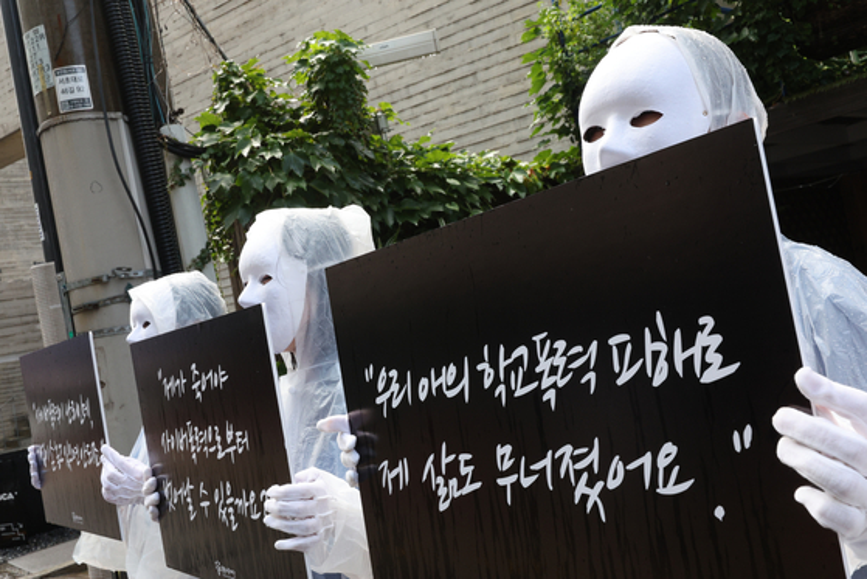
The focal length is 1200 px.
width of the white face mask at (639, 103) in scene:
17 centimeters
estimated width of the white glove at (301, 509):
11 centimeters
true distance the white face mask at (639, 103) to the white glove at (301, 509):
82 centimeters
